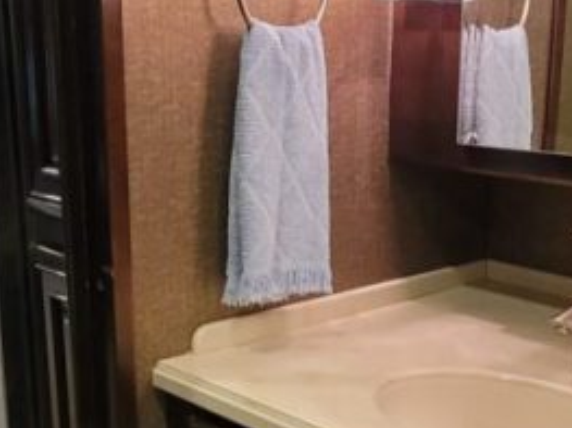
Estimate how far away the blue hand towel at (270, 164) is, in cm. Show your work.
Edge pixels: (284, 24), (275, 304)
True size: about 37.9 cm
Size in pixels = sqrt((284 - 275)^2 + (304 - 24)^2) = 280 px
Focal length: about 910 px
Distance = focal length * true size / size in pixels = 910 * 37.9 / 280 = 123.2 cm
